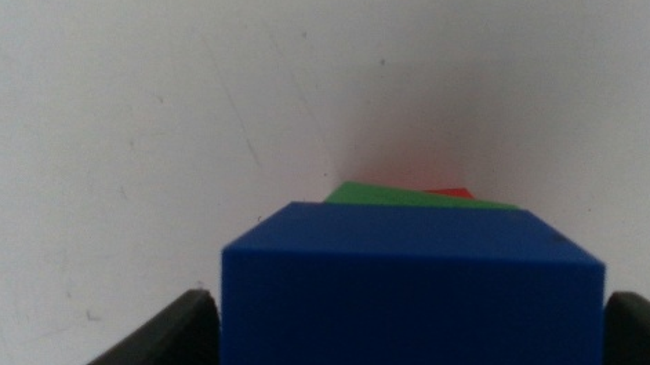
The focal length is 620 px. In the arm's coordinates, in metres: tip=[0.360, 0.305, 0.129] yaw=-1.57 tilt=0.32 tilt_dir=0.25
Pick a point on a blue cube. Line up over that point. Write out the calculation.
Blue cube: at (414, 313)
Spot straight below the gripper: (405, 342)
Offset right in the picture ≈ 0.002 m
Offset up in the picture ≈ 0.009 m
Picture right, in the arm's axes = (cos(yaw), sin(yaw)) = (cos(-1.57), sin(-1.57)) = (0.001, -1.000)
Picture up, in the arm's axes = (-sin(yaw), cos(yaw)) = (1.000, 0.001)
Move = offset right × picture right + offset up × picture up = 0.002 × (0.001, -1.000) + 0.009 × (1.000, 0.001) = (0.009, -0.002) m
Goal = tip + move = (0.360, 0.305) + (0.009, -0.002) = (0.369, 0.303) m
Distance to move = √(0.009² + (-0.002)²) = 0.009 m
Lined up to begin with (within 0.02 m)? 0.009 < 0.02, so yes
